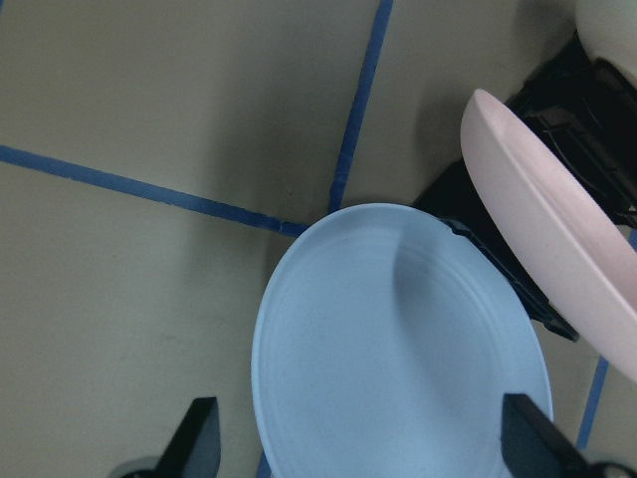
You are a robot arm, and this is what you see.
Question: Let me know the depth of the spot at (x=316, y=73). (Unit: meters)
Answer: It's roughly 0.313 m from the lens.

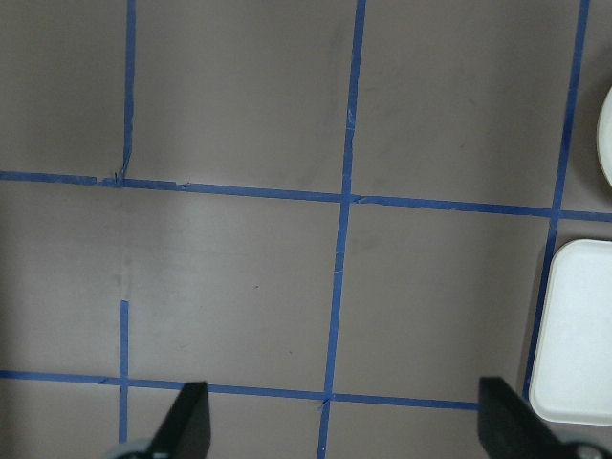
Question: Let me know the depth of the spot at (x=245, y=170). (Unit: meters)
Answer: It's roughly 0.496 m from the lens.

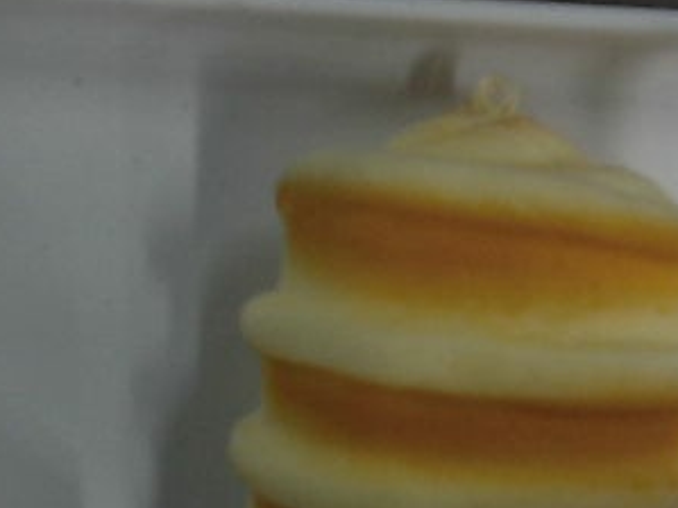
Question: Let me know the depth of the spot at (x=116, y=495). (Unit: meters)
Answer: It's roughly 0.167 m from the lens.

